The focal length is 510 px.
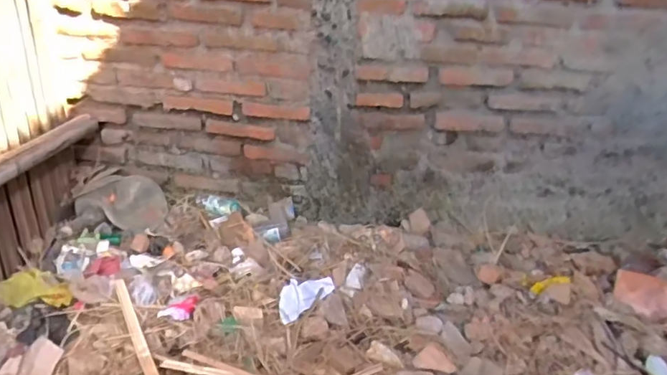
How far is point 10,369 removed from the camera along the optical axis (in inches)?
39.82

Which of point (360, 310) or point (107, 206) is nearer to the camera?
point (360, 310)

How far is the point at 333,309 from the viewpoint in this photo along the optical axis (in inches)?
48.20

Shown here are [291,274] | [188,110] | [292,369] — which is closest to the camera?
[292,369]

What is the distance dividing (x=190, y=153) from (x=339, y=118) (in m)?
0.482

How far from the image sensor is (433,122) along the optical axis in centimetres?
155.6

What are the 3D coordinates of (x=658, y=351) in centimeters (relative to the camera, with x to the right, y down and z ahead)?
(74.3, 37.6, 117.0)

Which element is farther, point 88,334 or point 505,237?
point 505,237

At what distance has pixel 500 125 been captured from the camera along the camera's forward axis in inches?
62.25

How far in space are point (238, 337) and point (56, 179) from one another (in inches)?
29.09

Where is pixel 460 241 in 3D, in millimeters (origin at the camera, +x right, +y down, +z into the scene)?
(398, 168, 1598)

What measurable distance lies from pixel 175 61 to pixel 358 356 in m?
0.972

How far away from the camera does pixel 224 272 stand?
1.355 m

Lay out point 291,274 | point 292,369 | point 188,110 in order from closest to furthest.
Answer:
point 292,369 → point 291,274 → point 188,110

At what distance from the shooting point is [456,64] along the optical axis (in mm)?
1499

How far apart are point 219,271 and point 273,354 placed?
0.334 meters

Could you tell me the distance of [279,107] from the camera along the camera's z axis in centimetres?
150.4

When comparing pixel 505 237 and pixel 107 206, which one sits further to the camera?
pixel 505 237

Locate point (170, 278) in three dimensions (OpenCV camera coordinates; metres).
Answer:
(-0.415, 0.231, 1.297)

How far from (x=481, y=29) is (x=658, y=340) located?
3.020 feet

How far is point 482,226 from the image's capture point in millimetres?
1617

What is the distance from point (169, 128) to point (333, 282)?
2.308 feet

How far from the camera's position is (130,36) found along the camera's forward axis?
1.468m
